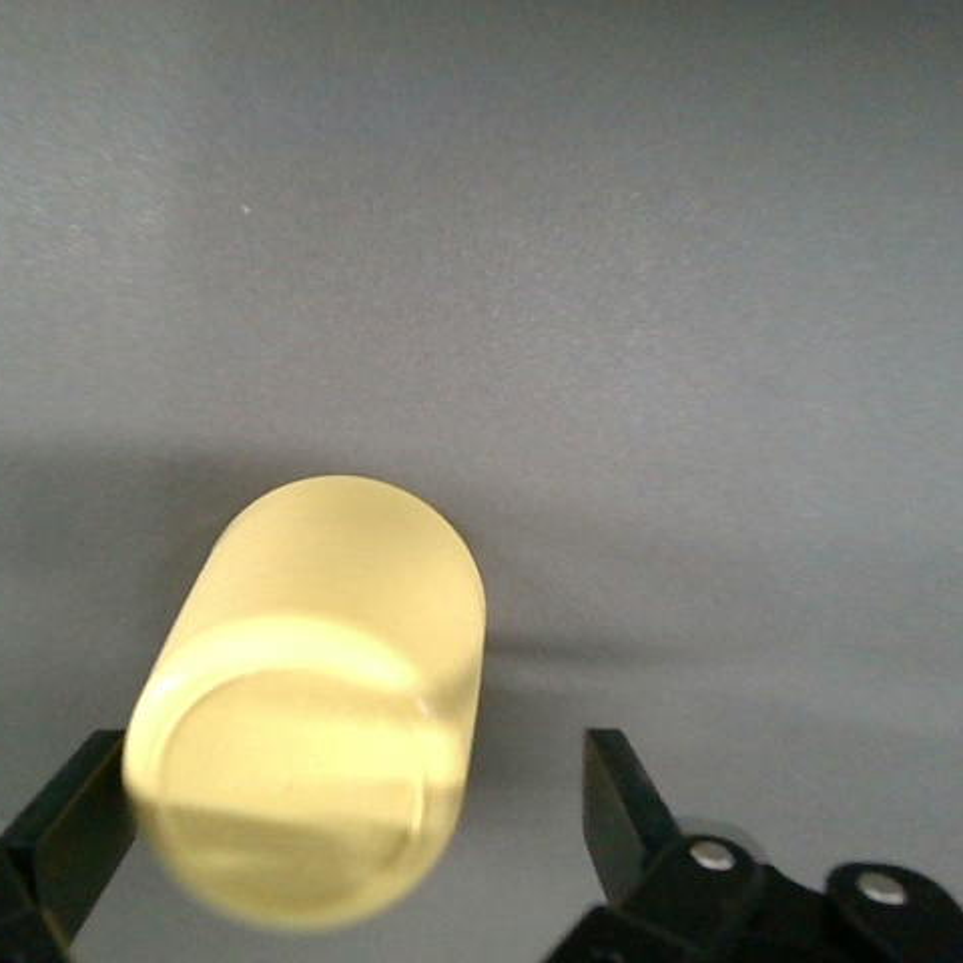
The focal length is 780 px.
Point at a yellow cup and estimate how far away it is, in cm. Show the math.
Position in the image: (301, 731)
Edge pixels: (171, 630), (464, 777)
Apparent span = √((464 − 171)² + (777 − 630)²) = 328 px
Real span ≈ 5.5 cm
Distance = focal length × real span / apparent span = 780 × 5.5 / 328 = 13.1 cm
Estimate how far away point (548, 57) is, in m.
0.186
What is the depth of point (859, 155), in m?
0.187
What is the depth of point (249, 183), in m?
0.191
